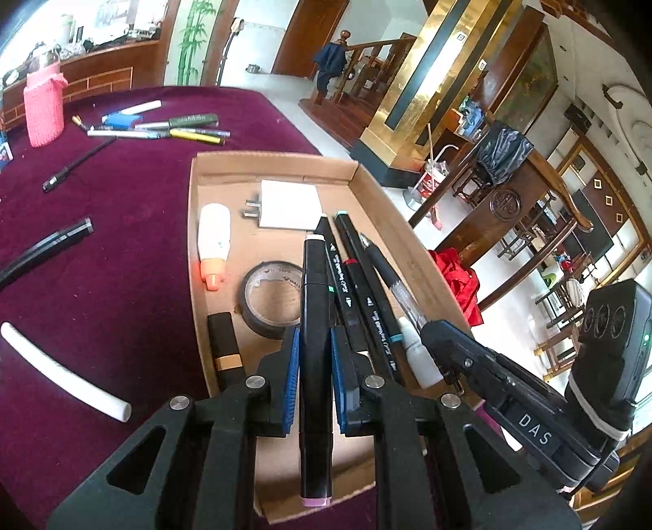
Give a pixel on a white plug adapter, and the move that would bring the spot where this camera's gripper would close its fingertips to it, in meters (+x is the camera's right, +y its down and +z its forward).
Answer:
(285, 204), offset (-0.024, -0.092, 0.092)

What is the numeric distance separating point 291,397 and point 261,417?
1.4 centimetres

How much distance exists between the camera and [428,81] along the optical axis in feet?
4.357

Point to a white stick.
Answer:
(61,371)

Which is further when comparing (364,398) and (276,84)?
(276,84)

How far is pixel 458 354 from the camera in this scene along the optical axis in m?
0.121

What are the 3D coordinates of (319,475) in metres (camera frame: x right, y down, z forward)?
(0.003, 0.085, 0.078)

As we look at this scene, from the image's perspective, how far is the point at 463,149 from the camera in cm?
181.2

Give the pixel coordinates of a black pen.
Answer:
(45,249)

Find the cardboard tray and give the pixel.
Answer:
[196,261]

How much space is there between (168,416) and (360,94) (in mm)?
3636

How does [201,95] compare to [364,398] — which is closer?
[364,398]

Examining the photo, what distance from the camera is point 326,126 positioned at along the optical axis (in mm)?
2359

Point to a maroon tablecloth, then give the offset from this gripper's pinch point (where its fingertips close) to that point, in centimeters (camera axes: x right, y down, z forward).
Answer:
(122, 245), offset (-16.7, -5.5, 4.4)

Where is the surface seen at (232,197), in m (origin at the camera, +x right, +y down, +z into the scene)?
(-0.083, -0.073, 0.245)

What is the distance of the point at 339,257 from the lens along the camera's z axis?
8.52 inches

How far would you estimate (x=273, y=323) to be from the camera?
163 mm

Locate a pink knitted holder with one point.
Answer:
(43,110)

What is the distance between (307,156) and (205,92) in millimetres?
378

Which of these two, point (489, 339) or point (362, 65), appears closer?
point (489, 339)

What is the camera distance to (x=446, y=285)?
8.35 inches

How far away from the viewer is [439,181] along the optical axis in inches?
76.62

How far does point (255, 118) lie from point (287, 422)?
467mm
